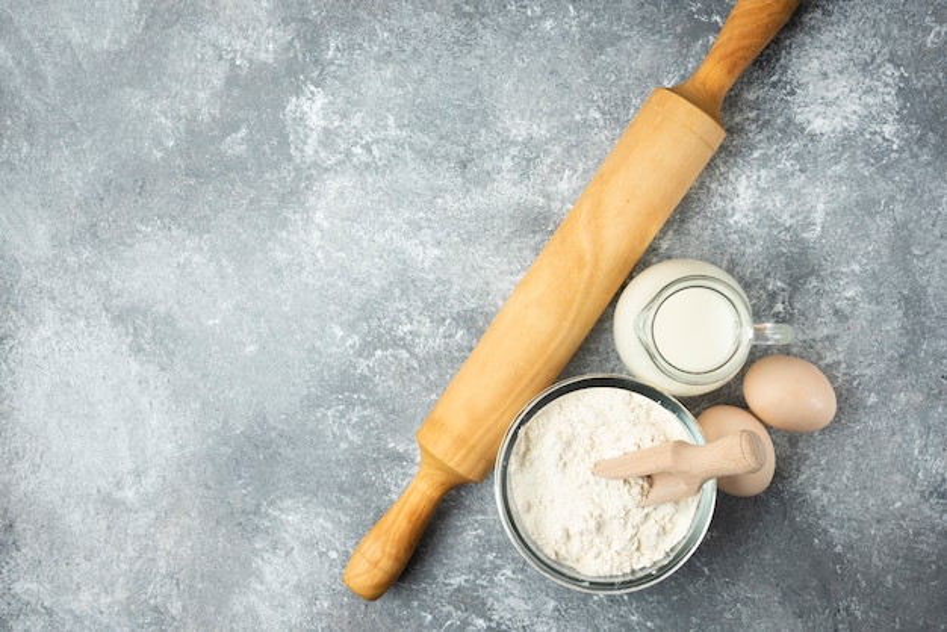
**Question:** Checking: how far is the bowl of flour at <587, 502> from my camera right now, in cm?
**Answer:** Estimated at 74.7 centimeters.

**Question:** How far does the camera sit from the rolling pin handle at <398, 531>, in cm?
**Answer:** 79.5 centimeters or so.

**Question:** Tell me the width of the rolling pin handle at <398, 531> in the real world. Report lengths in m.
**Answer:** Something like 0.028 meters.

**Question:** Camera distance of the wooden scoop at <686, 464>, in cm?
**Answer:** Maybe 68.9 centimeters.

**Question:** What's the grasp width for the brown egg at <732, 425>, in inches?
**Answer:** About 1.7 inches across.

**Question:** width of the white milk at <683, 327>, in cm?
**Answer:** Somewhere near 7.9 centimeters.

